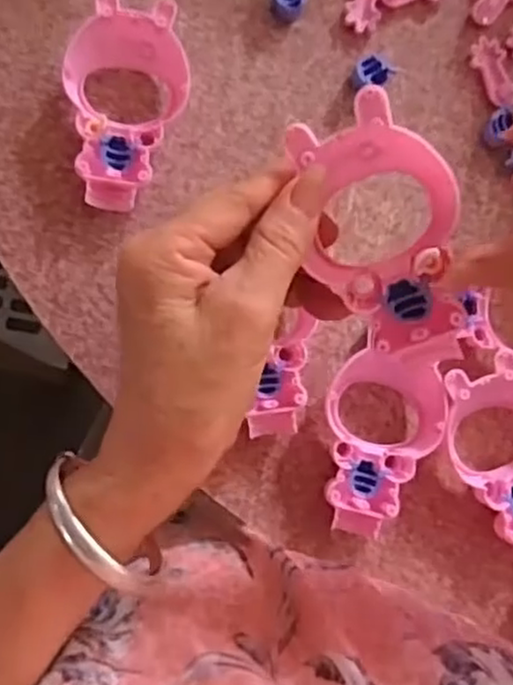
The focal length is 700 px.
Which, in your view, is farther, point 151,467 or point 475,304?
point 475,304

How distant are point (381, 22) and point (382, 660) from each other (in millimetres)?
326

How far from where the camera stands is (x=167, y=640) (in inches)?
11.88

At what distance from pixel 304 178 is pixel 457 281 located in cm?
6.5

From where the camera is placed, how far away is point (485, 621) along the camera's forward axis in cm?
37.0

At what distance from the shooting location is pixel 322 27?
0.389 metres

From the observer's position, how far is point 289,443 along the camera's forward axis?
363 millimetres

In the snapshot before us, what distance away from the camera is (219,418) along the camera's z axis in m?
0.240

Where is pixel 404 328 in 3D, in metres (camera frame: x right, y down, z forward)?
(0.057, -0.005, 0.274)

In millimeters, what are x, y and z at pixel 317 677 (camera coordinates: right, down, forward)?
(23, 129, 268)

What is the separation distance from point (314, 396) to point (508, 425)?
109 mm

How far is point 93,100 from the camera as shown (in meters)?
0.361

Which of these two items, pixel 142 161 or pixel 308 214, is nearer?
pixel 308 214

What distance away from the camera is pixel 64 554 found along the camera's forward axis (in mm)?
248

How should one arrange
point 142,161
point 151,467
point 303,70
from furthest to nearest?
point 303,70
point 142,161
point 151,467

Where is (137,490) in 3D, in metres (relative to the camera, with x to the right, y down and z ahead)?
(-0.041, 0.051, 0.241)

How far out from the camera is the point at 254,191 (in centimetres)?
25.5

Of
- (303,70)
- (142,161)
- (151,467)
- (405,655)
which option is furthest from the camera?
(303,70)

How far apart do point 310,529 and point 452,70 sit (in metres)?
0.265

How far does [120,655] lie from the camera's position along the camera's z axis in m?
0.297

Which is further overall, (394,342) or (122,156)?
(122,156)

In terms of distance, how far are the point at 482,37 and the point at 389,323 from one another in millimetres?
220

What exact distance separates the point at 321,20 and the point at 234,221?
0.641 ft
